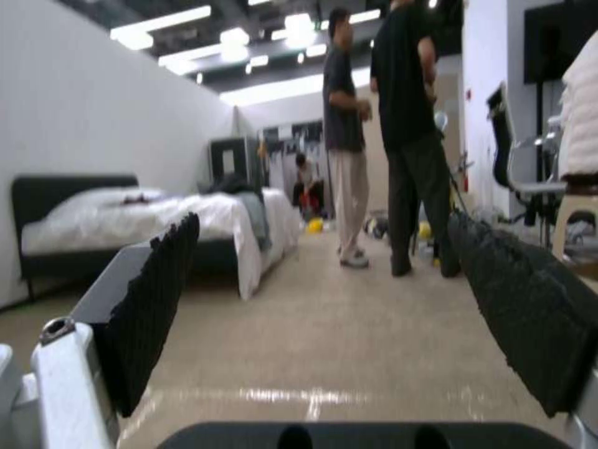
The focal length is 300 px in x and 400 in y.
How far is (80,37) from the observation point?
3.117m

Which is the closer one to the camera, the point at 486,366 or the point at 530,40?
the point at 486,366

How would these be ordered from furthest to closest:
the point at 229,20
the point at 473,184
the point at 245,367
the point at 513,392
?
the point at 229,20
the point at 473,184
the point at 245,367
the point at 513,392

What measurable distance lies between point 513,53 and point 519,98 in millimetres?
384

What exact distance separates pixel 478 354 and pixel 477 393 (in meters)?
0.239

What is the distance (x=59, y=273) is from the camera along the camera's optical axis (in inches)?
95.78

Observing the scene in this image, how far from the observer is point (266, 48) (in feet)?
25.720

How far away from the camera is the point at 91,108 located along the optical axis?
3177mm

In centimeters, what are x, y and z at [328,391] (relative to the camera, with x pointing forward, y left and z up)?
(112.7, -10.8, -46.8)

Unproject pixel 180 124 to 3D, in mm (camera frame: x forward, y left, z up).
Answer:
(4725, 1873, 1183)

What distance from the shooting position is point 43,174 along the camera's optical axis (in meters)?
2.616

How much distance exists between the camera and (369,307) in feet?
5.813

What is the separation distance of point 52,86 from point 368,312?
3.181 m

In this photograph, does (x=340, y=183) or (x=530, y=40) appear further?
(x=530, y=40)

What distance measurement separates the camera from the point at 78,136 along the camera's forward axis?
9.827 feet

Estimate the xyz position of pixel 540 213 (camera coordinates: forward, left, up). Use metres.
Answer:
(1.940, -1.557, 0.055)

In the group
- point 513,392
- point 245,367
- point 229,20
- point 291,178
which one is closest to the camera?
point 513,392

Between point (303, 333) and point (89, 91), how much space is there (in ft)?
10.235

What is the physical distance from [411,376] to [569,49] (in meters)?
3.660

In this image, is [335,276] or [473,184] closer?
[335,276]

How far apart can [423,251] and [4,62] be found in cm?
357.9

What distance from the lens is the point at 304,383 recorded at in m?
1.187

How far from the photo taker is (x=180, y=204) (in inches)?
88.65
